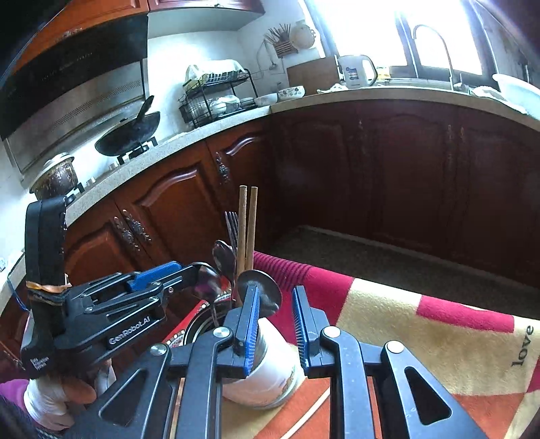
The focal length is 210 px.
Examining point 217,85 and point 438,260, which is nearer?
point 438,260

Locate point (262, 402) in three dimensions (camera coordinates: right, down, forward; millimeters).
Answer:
(-10, 177, 176)

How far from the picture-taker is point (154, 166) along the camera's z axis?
0.58 m

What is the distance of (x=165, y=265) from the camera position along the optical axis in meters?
0.20

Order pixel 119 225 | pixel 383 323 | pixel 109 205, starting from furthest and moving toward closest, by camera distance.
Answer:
1. pixel 119 225
2. pixel 109 205
3. pixel 383 323

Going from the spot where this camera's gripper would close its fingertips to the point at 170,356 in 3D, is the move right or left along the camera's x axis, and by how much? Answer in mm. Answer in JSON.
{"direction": "left", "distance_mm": 41}

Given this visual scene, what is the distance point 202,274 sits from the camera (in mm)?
183

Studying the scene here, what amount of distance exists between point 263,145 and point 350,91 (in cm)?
48.0

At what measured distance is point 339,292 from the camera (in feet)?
0.84

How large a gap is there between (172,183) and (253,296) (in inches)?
26.43

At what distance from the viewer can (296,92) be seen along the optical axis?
94.3cm

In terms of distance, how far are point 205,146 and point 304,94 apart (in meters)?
0.79

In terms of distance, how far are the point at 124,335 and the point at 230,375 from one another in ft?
0.24

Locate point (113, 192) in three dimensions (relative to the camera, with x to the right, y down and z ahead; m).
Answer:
(-0.490, -0.147, 0.496)

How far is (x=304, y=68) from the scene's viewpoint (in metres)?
1.05

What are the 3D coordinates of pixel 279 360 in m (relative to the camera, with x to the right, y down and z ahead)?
(0.008, 0.114, 0.174)

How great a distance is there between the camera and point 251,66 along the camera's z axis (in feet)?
4.08

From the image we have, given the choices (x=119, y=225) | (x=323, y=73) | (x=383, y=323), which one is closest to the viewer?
(x=383, y=323)

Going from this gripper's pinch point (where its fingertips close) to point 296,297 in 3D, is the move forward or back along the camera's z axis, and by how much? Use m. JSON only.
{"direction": "back", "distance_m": 0.019}

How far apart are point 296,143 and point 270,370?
95.5 cm

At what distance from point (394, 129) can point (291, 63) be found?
3.334 feet

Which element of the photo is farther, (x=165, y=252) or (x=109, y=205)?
(x=165, y=252)

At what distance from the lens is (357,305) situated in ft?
0.78

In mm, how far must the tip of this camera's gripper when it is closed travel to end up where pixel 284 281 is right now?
184

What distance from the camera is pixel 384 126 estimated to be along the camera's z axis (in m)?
0.61

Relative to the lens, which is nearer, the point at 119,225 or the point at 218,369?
the point at 218,369

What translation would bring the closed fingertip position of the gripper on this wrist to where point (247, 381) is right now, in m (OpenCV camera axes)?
(-0.022, 0.083, 0.016)
